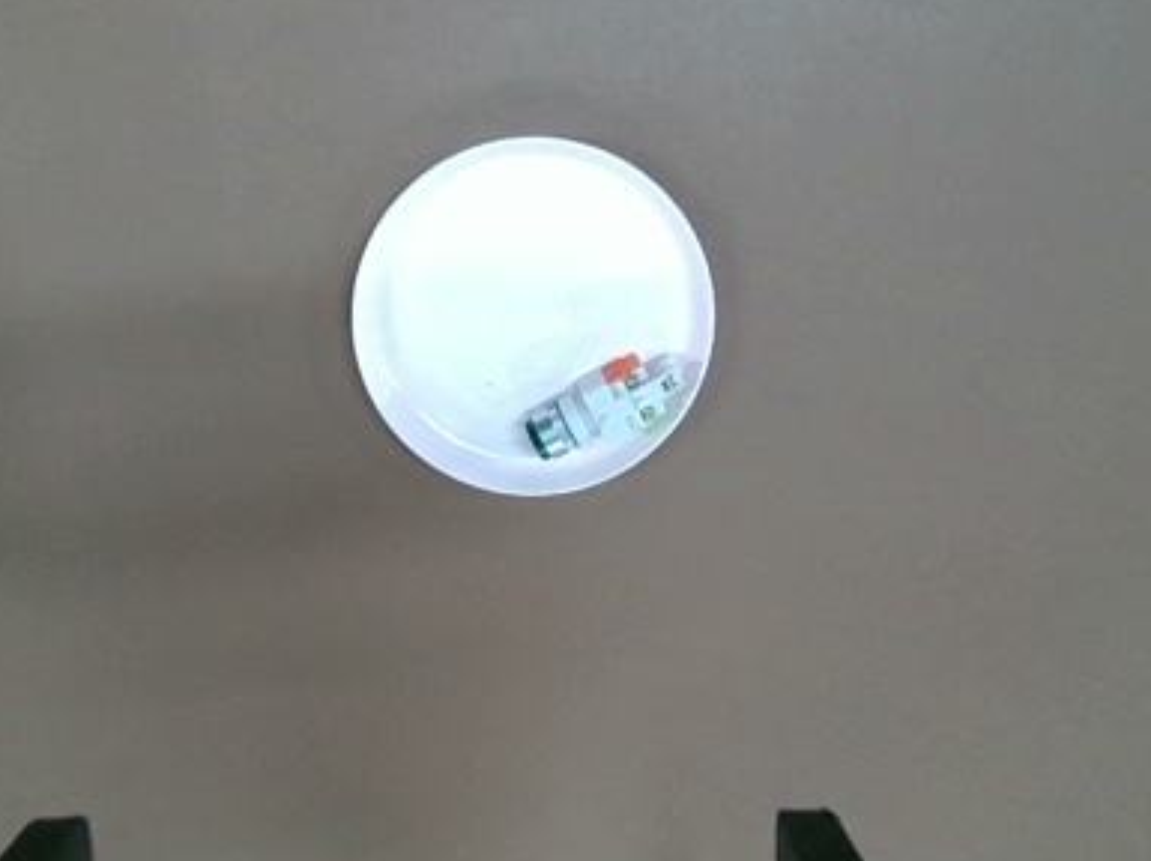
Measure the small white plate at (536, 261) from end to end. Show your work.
True span ≈ 18.7 cm
Edge pixels: (354, 316), (713, 316)
Span in pixels = 713 - 354 = 359 px
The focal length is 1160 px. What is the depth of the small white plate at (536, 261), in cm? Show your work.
Distance from the camera = focal length × true span / span in pixels = 1160 × 18.7 / 359 = 60.4 cm
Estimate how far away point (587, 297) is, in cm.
60.9
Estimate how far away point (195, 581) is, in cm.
64.7
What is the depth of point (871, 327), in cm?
61.5
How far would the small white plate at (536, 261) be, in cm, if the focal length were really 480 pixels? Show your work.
Distance from the camera = focal length × true span / span in pixels = 480 × 18.7 / 359 = 25.0 cm
